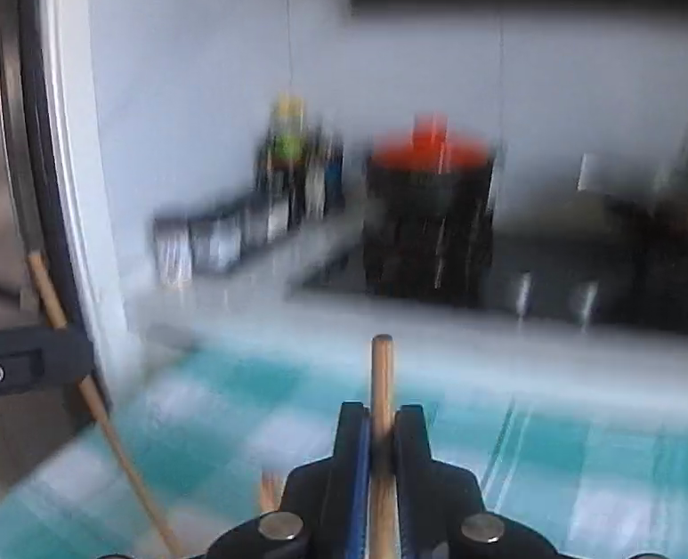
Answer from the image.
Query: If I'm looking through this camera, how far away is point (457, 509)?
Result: 0.089m.
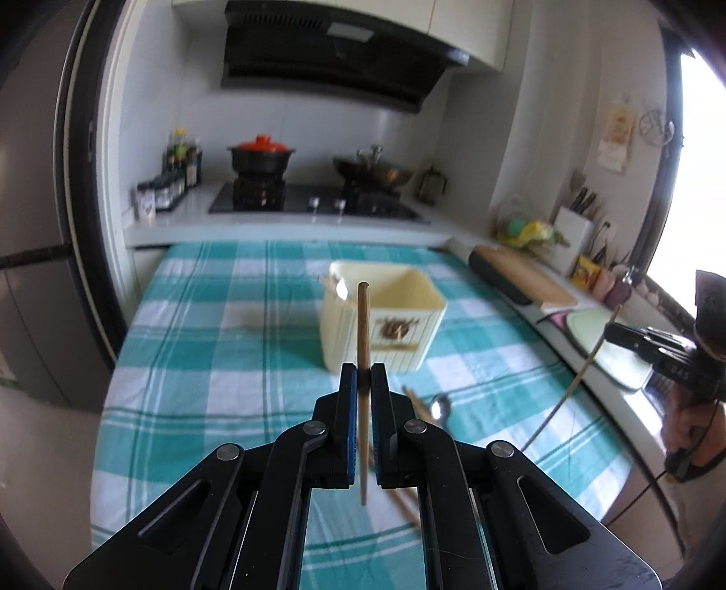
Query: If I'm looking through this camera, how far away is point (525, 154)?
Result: 0.903m.
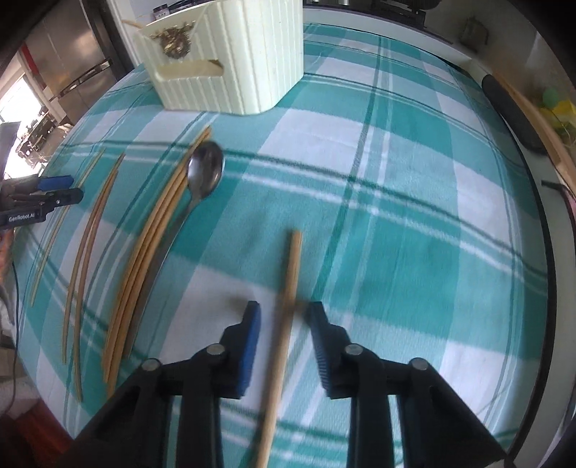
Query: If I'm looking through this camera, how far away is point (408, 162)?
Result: 0.161m.
